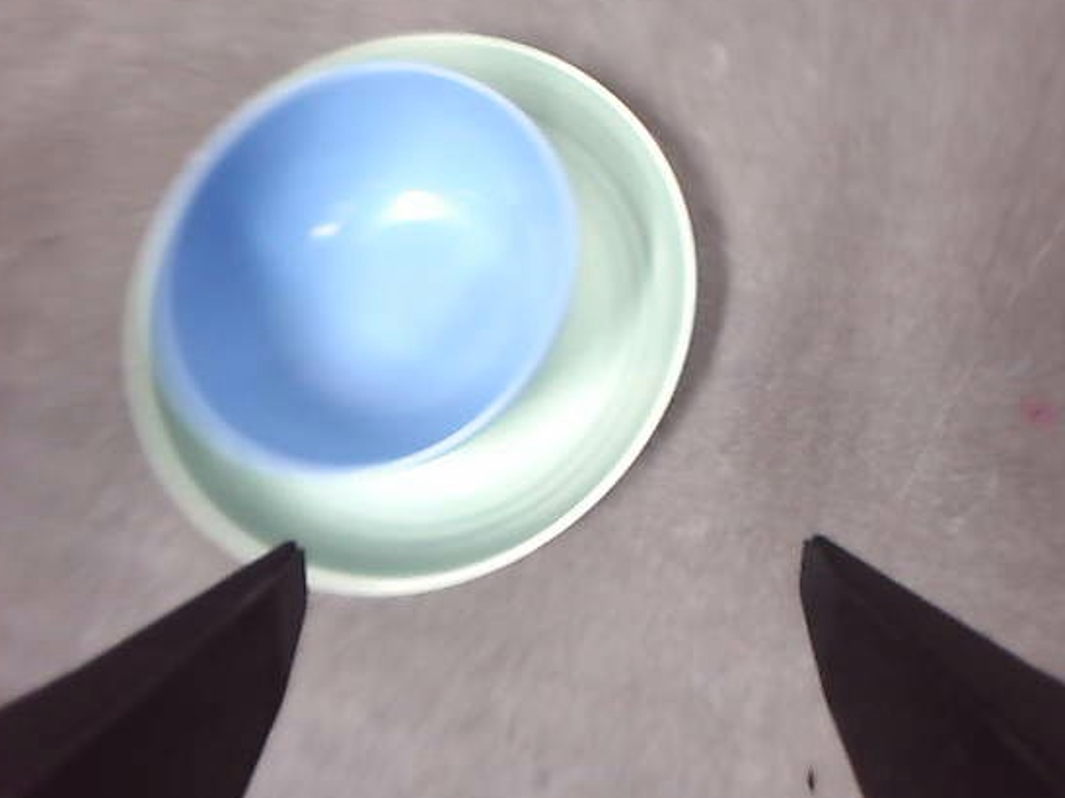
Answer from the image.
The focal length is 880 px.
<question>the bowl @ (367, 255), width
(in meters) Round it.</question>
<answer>About 0.14m.</answer>
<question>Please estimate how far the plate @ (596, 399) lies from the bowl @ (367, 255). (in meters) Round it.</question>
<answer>About 0.11m.</answer>
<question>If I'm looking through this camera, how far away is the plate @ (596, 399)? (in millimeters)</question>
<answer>About 301mm.</answer>
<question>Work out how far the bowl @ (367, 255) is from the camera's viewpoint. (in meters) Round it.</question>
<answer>About 0.33m.</answer>
